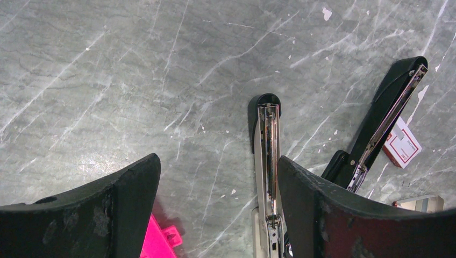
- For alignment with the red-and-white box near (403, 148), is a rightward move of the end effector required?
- Yes.
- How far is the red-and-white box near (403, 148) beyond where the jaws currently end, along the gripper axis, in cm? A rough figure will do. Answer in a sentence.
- The axial distance from the jaws to the red-and-white box near (403, 148) is 9 cm.
